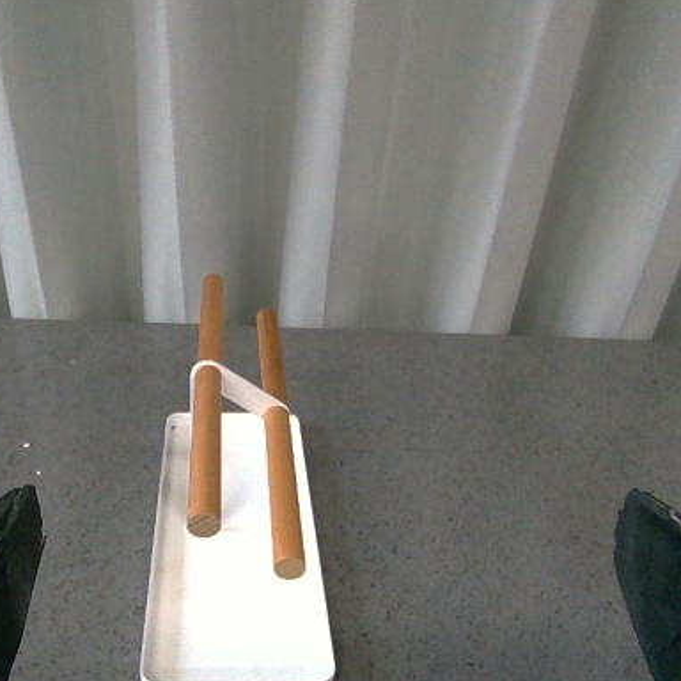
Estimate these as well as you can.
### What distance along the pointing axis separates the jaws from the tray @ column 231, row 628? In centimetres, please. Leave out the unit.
20.2

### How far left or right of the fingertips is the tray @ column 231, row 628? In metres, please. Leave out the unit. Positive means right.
-0.023

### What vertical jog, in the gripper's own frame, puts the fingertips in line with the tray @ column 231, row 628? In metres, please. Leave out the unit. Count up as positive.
-0.266

